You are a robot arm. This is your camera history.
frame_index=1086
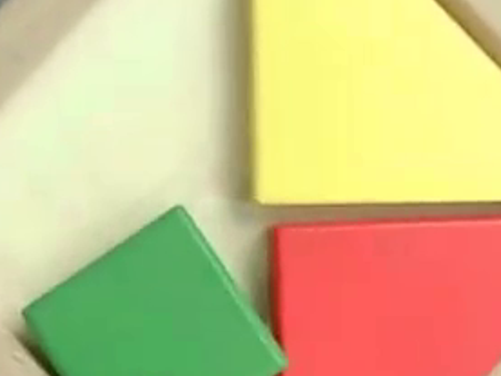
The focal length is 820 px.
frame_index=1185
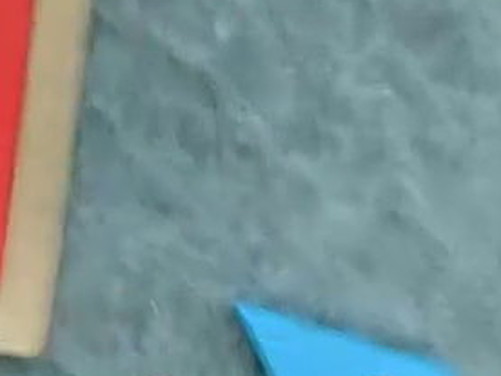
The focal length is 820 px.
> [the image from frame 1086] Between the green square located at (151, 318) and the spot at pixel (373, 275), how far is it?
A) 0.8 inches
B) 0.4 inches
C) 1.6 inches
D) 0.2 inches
C
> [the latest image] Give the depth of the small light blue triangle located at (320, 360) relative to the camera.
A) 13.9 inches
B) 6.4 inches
B
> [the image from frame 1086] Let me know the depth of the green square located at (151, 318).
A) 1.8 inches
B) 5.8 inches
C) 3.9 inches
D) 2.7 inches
B
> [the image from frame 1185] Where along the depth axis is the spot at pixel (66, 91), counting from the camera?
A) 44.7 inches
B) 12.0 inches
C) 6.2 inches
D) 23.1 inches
C
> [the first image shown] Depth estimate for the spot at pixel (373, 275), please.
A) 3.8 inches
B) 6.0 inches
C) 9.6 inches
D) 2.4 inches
B
